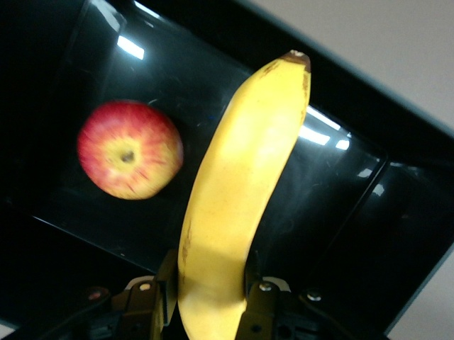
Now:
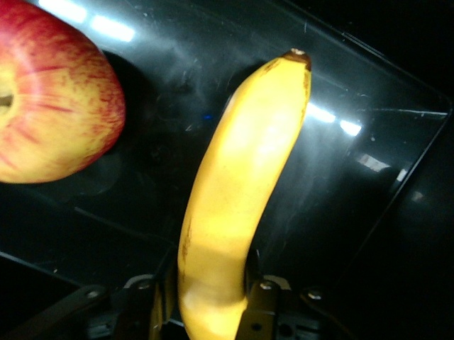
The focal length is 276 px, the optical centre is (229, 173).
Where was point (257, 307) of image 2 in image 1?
on the gripper
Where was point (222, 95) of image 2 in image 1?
hidden
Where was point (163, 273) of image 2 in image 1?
on the gripper
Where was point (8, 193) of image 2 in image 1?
[100, 203]
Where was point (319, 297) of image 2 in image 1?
on the gripper
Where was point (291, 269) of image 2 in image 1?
[283, 258]
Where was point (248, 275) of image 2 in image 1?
on the gripper
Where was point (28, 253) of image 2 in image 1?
[109, 243]
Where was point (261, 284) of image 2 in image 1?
on the gripper
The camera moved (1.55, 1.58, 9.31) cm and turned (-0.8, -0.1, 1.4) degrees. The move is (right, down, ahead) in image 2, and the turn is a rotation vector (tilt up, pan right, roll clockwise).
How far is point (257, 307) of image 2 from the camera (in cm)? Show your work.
Same point in image 1: it moves with the camera, so can't triangulate
Depth ~ 10.0 cm
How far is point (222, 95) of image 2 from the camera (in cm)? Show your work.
Same point in image 1: hidden, so can't triangulate
Depth ~ 16.0 cm
